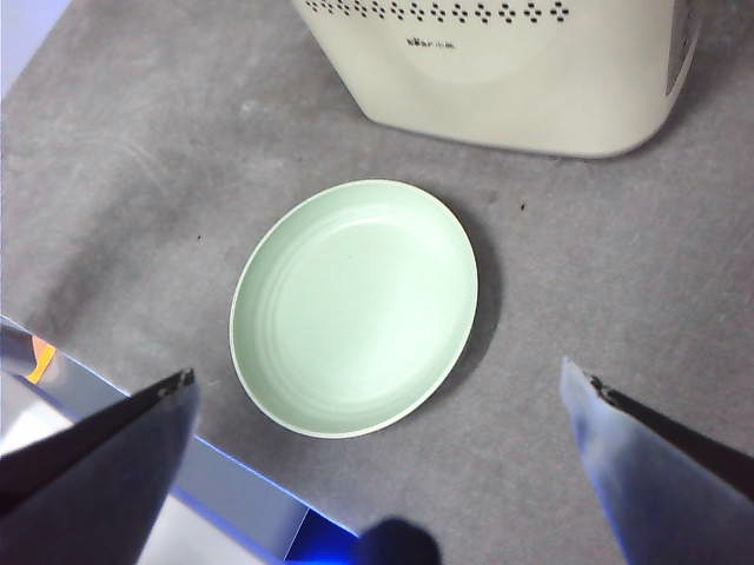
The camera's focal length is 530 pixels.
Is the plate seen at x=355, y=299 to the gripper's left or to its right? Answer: left
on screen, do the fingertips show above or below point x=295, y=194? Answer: below
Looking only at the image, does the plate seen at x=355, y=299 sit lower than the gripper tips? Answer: nope
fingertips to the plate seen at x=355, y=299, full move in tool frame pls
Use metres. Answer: left by 0.023, down by 0.087 and forward by 0.256
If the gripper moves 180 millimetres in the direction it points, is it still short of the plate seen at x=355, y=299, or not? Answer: yep
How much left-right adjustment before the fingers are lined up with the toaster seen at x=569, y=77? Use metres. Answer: right by 0.103
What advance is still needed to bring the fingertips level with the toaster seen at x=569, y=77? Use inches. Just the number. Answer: 8.1
